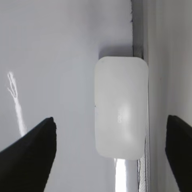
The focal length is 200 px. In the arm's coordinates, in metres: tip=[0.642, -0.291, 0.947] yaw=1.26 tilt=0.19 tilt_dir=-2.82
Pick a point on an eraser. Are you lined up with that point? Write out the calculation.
Eraser: pixel (121, 108)
Spot straight below the gripper: (119, 83)
Offset right in the picture ≈ 0.003 m
Offset up in the picture ≈ -0.032 m
Picture right, in the arm's axes = (cos(yaw), sin(yaw)) = (cos(1.26), sin(1.26)) = (0.306, 0.952)
Picture up, in the arm's axes = (-sin(yaw), cos(yaw)) = (-0.952, 0.306)
Move = offset right · picture right + offset up · picture up = 0.003 · (0.306, 0.952) + (-0.032) · (-0.952, 0.306) = (0.031, -0.007) m
Target = tip + move = (0.642, -0.291) + (0.031, -0.007) = (0.673, -0.298) m
Distance to move = √(0.031² + (-0.007)²) = 0.032 m
Lined up (within 0.02 m)? 0.032 ≥ 0.02, so no
